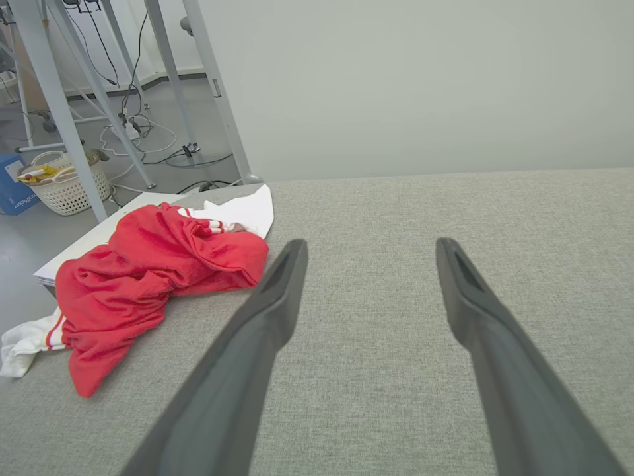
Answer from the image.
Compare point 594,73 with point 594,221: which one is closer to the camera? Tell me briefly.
Closer: point 594,221

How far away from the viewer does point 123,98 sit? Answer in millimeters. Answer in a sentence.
I'd say 2396 mm.

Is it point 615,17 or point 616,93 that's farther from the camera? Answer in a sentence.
Point 616,93 is deeper.

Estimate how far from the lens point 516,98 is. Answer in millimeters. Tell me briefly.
534 mm, roughly.

